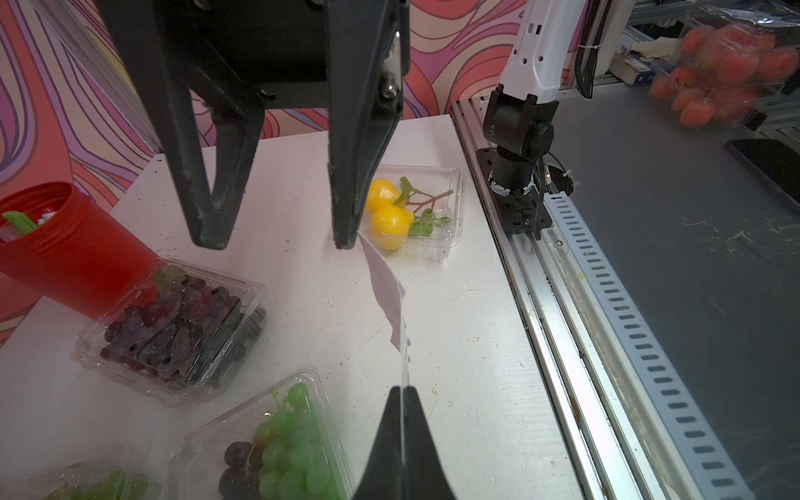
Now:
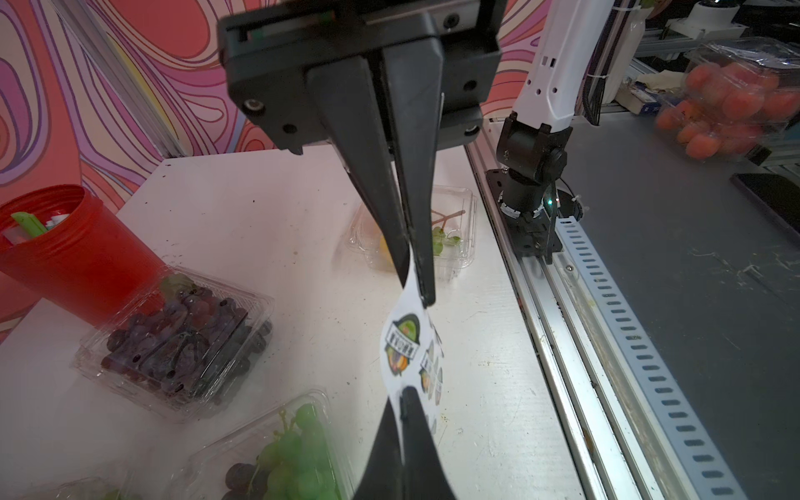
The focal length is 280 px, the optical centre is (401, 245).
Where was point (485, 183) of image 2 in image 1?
[475, 162]
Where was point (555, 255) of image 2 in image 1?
[545, 231]
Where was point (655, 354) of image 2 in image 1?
[643, 323]
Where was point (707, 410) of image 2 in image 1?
[692, 374]
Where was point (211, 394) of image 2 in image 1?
[207, 378]
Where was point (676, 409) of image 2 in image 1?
[661, 374]
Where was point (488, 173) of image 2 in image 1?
[478, 152]
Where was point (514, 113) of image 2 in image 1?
[500, 85]
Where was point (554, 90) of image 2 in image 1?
[540, 59]
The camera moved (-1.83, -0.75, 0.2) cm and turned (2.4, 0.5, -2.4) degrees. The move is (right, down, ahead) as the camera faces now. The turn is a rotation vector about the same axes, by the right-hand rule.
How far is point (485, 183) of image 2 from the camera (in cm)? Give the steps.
Same point in image 1: (475, 162)
Lens distortion: small
With the camera's turn undone = (475, 162) rotated by (-2.4, -0.5, 2.4) degrees = (475, 178)
Parallax in x = 475 - 485 = -10 px
Pixels from centre = 475 - 401 = 74 px
Depth = (focal length · move right - pixels from centre · move ahead) / parallax = (280 · (-1.83) - 74 · 0.2) / (-10) = (-512.4 - 14.8) / (-10) = -527.2 / (-10) = 52.7 cm
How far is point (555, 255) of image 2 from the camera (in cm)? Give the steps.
Same point in image 1: (545, 231)
Lens distortion: small
With the camera's turn undone = (545, 231) rotated by (-2.4, -0.5, 2.4) degrees = (542, 249)
Parallax in x = 542 - 555 = -13 px
Pixels from centre = 542 - 401 = 141 px
Depth = (focal length · move right - pixels from centre · move ahead) / parallax = (280 · (-1.83) - 141 · 0.2) / (-13) = (-512.4 - 28.2) / (-13) = -540.6 / (-13) = 41.6 cm
